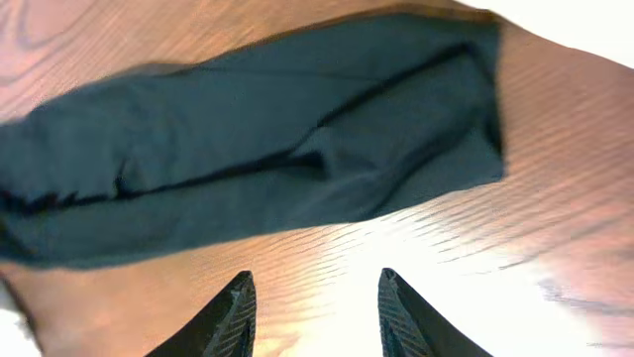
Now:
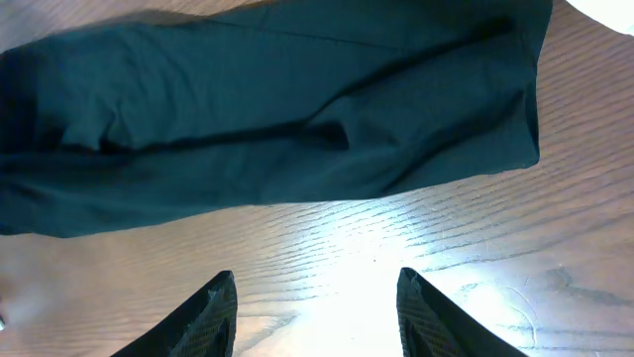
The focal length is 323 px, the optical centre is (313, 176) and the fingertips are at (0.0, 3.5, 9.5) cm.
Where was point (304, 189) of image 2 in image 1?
[299, 217]
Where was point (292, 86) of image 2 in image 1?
[275, 120]
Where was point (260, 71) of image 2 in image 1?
[246, 109]
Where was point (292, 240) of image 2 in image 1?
[291, 262]
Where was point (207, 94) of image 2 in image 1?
[203, 134]
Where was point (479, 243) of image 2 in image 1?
[468, 257]
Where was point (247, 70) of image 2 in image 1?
[235, 109]
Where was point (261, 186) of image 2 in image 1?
[259, 218]
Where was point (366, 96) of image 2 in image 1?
[340, 125]
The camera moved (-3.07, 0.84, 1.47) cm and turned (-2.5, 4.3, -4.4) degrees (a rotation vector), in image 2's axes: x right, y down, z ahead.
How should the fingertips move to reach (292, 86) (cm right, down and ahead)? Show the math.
Same point in image 1: (275, 120)
Lens distortion: small
With the camera's turn undone = (275, 120) rotated by (2.5, -4.3, 4.4) degrees = (255, 101)
Shift in x = 255 - 292 = -37 px
Pixels from centre = 255 - 313 = -58 px
Depth = (focal length * move right - pixels from centre * move ahead) / shift = (323 * (-3.07) - (-58) * 1.47) / (-37) = (-991.61 - (-85.26)) / (-37) = -906.35 / (-37) = 24.5 cm
Right of the camera = (x - centre x) * depth / focal length = (292 - 313) * 24.5 / 323 = -1.6 cm
Down from the camera = (y - centre y) * depth / focal length = (86 - 176) * 24.5 / 323 = -6.8 cm
From the fingertips = (right, down, depth) - fingertips = (-1.6, -6.8, 24.5) - (0.0, 3.5, 9.5) = (-1.6, -10.3, 15.0) cm
Would the fingertips close on that exact spot? no
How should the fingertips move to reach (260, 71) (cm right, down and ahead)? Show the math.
Same point in image 1: (246, 109)
Lens distortion: small
With the camera's turn undone = (246, 109) rotated by (2.5, -4.3, 4.4) degrees = (226, 87)
Shift in x = 226 - 260 = -34 px
Pixels from centre = 226 - 313 = -87 px
Depth = (focal length * move right - pixels from centre * move ahead) / shift = (323 * (-3.07) - (-87) * 1.47) / (-34) = (-991.61 - (-127.89)) / (-34) = -863.72 / (-34) = 25.4 cm
Right of the camera = (x - centre x) * depth / focal length = (260 - 313) * 25.4 / 323 = -4.2 cm
Down from the camera = (y - centre y) * depth / focal length = (71 - 176) * 25.4 / 323 = -8.3 cm
From the fingertips = (right, down, depth) - fingertips = (-4.2, -8.3, 25.4) - (0.0, 3.5, 9.5) = (-4.2, -11.8, 15.9) cm
Would the fingertips close on that exact spot? no
